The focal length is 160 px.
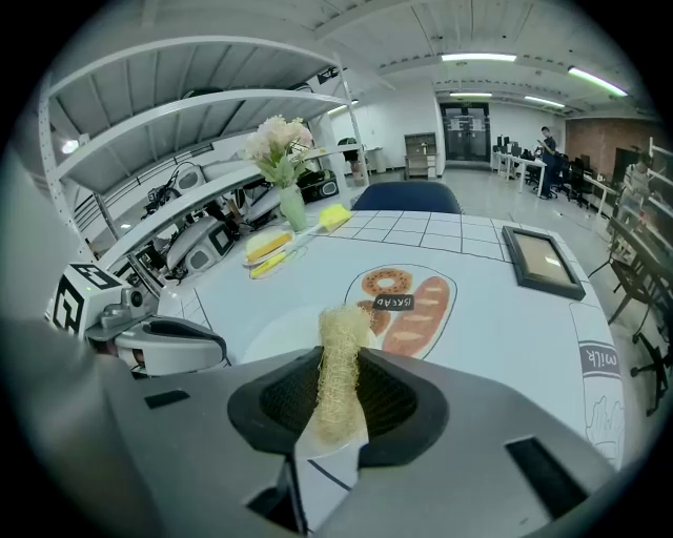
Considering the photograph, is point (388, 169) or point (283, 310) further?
point (388, 169)

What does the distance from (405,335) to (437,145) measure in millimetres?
5067

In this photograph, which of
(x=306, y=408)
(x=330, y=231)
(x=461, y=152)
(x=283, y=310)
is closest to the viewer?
(x=306, y=408)

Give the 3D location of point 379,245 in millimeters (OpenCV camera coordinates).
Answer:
(71, -47, 285)

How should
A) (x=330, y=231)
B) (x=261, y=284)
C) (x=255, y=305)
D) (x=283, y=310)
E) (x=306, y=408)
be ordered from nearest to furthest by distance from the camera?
(x=306, y=408) < (x=283, y=310) < (x=255, y=305) < (x=261, y=284) < (x=330, y=231)

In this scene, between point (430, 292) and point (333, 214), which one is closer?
point (430, 292)

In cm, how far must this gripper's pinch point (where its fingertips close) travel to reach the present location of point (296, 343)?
7.9

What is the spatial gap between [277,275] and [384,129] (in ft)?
17.121

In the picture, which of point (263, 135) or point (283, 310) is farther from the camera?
point (263, 135)

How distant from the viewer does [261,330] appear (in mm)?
196

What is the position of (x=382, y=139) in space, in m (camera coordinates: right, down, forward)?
(1.185, -3.730, 3.653)

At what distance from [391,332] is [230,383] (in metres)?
0.144

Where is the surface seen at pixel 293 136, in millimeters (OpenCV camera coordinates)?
(-96, -282, 265)

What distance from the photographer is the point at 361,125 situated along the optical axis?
11.842 ft

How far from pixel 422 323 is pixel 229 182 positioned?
2.853ft

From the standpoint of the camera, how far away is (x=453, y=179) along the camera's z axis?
10.461 ft

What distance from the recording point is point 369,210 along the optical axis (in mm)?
437

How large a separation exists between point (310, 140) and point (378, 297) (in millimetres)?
359

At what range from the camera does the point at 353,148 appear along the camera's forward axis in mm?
1217

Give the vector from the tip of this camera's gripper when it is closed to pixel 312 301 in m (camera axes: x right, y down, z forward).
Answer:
(-0.031, -0.011, 0.111)

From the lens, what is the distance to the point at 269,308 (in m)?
0.227

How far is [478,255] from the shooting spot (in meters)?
0.197

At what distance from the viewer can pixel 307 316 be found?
18.7 centimetres

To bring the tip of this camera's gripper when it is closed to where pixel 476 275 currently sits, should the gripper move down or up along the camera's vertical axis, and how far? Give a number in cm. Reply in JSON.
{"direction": "up", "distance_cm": 4.7}

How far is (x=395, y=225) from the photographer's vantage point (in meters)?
0.332

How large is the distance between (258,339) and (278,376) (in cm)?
13.7

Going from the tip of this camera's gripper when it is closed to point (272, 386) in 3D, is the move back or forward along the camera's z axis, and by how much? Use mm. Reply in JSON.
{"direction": "back", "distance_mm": 52}
